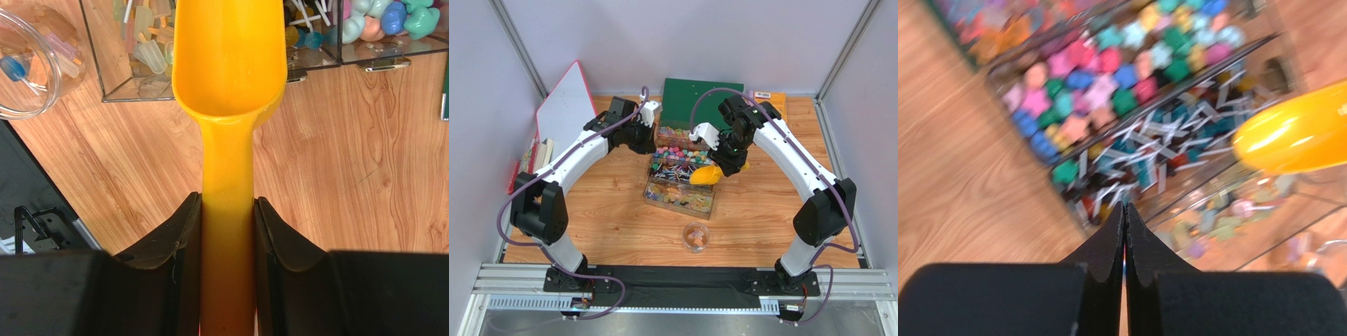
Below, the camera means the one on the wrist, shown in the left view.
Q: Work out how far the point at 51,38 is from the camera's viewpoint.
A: 26.9 cm
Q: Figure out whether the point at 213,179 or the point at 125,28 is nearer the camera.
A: the point at 213,179
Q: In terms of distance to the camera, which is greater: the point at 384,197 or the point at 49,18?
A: the point at 384,197
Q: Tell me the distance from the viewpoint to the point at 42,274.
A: 3.3 cm
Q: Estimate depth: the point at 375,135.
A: 30.7 cm
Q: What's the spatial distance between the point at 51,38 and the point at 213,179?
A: 24.6 cm
